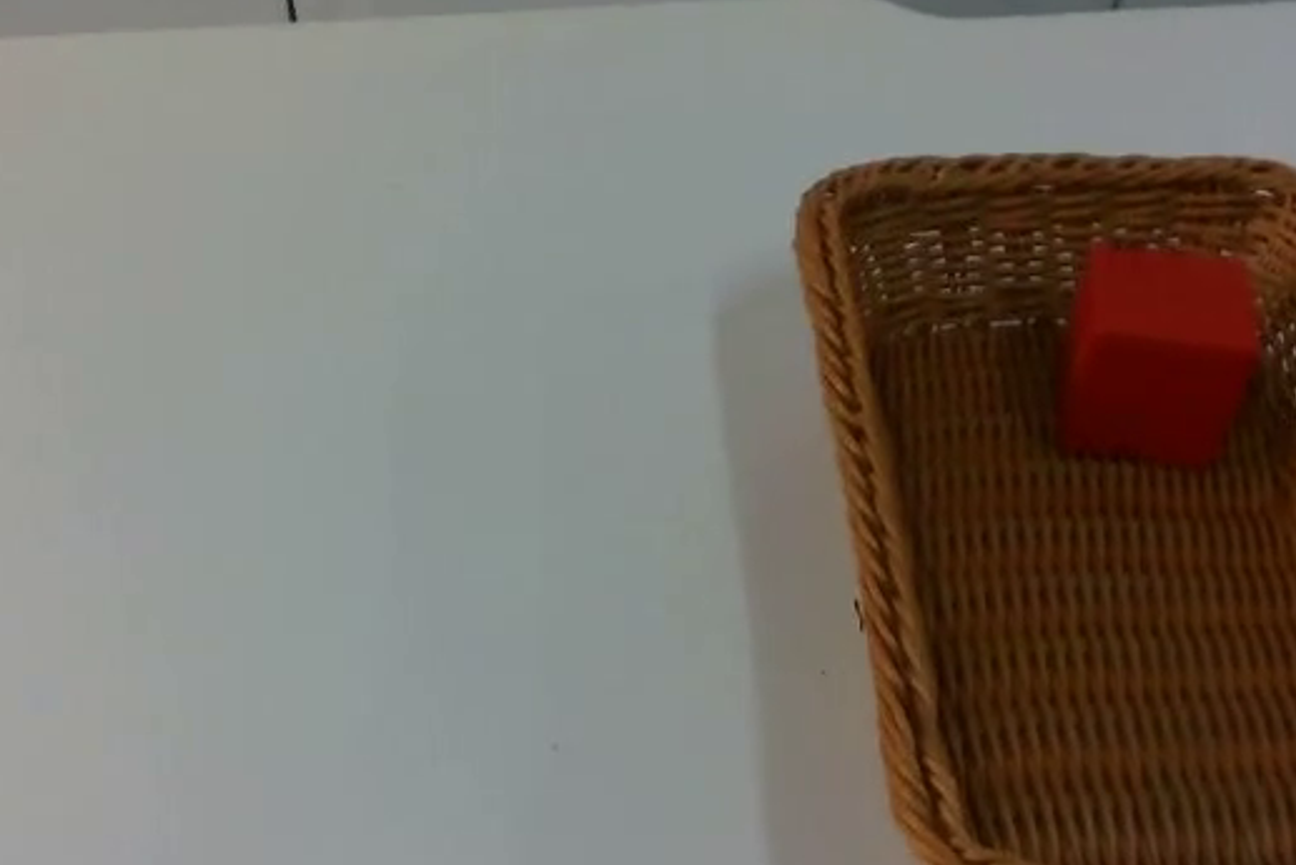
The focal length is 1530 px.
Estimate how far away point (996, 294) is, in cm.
55.7
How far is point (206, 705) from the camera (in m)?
0.478
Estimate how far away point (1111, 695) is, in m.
0.452
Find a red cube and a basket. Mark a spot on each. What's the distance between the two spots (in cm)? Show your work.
Red cube: pixel (1164, 317), depth ~ 47.9 cm
Basket: pixel (1109, 640), depth ~ 46.5 cm
Offset across the image ~ 10.2 cm
Depth offset = 47.9 - 46.5 = 1.4 cm
Distance = sqrt(offset across the image**2 + depth offset**2) = sqrt(10.2**2 + 1.4**2) = 10.3 cm
